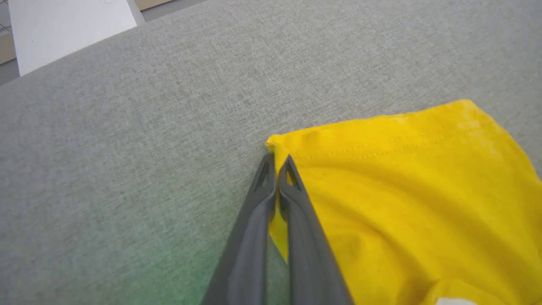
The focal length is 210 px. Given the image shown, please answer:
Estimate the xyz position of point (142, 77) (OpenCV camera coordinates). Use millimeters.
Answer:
(-68, -36, 108)

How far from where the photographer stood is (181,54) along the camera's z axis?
114 millimetres

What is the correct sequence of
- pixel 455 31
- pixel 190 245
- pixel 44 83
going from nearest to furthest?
pixel 190 245 → pixel 44 83 → pixel 455 31

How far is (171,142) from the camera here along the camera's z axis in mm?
95

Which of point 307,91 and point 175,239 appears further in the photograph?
point 307,91

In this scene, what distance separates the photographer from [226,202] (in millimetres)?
88

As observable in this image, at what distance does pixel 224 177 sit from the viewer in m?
0.091

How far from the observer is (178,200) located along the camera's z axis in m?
0.087

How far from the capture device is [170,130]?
0.320 ft

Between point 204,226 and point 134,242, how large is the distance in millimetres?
29

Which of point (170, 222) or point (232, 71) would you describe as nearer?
point (170, 222)

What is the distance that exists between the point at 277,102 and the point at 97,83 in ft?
0.321

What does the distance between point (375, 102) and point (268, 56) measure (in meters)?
0.063

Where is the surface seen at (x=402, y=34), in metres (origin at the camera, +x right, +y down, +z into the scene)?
(0.081, -0.069, 0.124)

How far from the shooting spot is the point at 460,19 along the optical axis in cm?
13.0

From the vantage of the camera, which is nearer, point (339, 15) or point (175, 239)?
point (175, 239)

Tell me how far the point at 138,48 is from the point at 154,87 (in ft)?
0.102

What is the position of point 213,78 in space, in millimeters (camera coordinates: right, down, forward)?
(-30, -36, 109)

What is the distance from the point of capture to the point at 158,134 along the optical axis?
0.097 metres

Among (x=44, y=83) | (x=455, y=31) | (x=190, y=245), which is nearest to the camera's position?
(x=190, y=245)

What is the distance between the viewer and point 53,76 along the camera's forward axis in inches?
4.24

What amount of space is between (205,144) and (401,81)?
0.358ft

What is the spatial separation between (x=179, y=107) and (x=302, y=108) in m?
0.062
